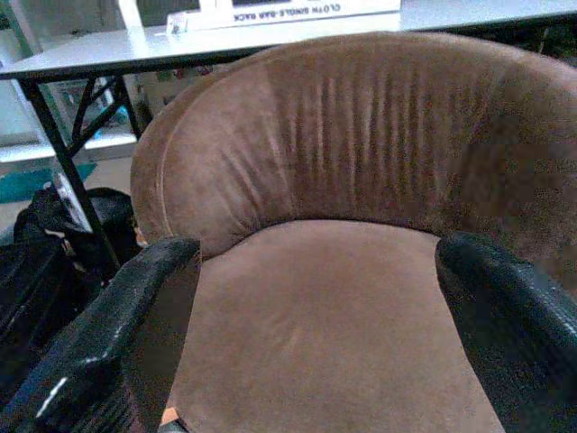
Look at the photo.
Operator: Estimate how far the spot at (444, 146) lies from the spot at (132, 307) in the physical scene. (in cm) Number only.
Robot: 70.5
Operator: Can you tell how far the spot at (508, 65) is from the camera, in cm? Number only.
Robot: 63.7
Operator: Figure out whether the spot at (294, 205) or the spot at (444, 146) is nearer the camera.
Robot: spot at (444, 146)
